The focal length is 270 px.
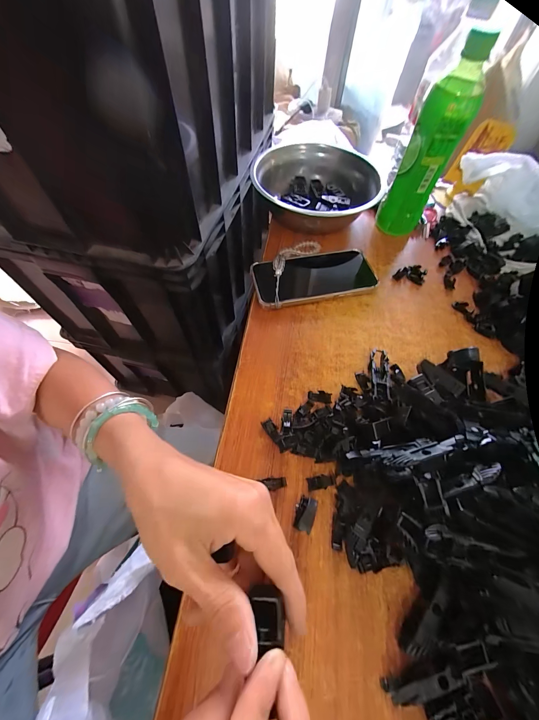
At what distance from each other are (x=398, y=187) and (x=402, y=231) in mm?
72

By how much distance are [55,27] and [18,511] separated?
0.409 meters

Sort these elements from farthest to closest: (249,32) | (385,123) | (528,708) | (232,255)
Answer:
(385,123)
(232,255)
(249,32)
(528,708)

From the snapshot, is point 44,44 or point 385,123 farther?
point 385,123

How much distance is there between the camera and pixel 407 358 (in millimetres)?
333

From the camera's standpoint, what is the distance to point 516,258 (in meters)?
0.406

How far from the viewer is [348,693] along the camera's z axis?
191mm

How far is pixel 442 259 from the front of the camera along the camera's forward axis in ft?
1.342

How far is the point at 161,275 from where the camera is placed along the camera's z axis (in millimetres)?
396

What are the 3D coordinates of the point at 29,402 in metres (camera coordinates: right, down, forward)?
(-0.210, 0.037, 0.239)

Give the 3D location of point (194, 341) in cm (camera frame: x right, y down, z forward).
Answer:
(-17.1, -4.2, 61.9)

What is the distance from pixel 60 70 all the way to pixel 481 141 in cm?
55.9

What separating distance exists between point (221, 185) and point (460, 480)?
53.4 centimetres

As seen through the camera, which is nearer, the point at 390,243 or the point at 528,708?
the point at 528,708

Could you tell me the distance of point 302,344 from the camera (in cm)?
33.6

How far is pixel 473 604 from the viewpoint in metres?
0.194

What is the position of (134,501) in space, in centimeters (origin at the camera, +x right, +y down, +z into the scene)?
(-7.7, 8.0, 15.6)

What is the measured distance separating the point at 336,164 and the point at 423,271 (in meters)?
0.246

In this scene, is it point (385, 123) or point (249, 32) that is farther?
point (385, 123)

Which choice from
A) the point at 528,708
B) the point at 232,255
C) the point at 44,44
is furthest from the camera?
the point at 232,255

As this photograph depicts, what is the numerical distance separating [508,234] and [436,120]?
212 mm

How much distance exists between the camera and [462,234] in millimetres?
423

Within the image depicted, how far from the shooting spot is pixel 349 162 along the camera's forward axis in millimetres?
459
